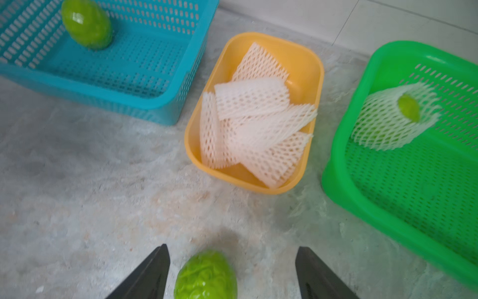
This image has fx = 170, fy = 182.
Query: With respect to the gripper, is the loose apple at (206, 274) located on the left or on the right?
Result: left
Query: Is it an upward or downward move in the gripper's image to point at the loose apple at (206, 274)?
Result: down
Query: In gripper-forward terms, how far away is the loose apple at (206, 274) from the tips?
Result: approximately 4.8cm
